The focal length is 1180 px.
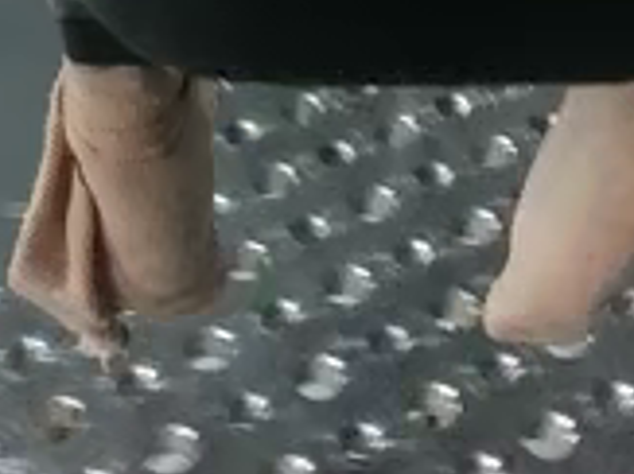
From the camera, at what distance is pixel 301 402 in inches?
8.00

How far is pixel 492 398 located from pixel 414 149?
0.057m

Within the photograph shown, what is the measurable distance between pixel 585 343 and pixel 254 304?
0.195 ft

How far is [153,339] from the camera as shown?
0.687 ft

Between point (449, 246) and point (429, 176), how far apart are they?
1.8 cm

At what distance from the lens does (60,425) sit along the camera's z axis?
19.9 cm

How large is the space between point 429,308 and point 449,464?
0.031 m

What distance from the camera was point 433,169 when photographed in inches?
9.33

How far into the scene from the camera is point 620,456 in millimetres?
200

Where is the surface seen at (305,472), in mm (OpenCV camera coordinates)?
(-2, 39, 196)

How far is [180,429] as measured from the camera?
0.654 feet

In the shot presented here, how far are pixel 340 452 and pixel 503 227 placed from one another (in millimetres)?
58

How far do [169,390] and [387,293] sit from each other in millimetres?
44

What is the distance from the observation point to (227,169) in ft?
0.768

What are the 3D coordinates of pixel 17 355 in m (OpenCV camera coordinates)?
(-0.052, 0.021, 0.206)

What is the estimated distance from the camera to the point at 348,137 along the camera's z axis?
0.240 m

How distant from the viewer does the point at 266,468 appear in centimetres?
19.6

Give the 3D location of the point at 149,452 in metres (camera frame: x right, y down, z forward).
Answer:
(-0.028, 0.036, 0.196)
